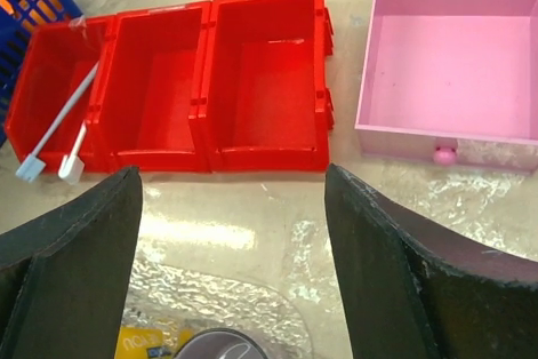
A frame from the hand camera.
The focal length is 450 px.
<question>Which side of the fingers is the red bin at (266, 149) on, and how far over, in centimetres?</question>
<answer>3.1 centimetres right</answer>
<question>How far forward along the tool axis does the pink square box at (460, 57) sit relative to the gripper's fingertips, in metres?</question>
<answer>0.256 metres</answer>
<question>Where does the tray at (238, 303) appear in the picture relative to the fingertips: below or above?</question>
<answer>below</answer>
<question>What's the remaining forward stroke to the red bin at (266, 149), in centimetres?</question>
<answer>17.5 centimetres</answer>
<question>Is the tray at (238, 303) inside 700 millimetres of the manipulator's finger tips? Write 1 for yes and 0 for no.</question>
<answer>1</answer>
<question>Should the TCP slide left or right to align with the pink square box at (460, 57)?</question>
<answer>right</answer>
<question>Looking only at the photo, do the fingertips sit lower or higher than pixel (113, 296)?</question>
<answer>higher</answer>
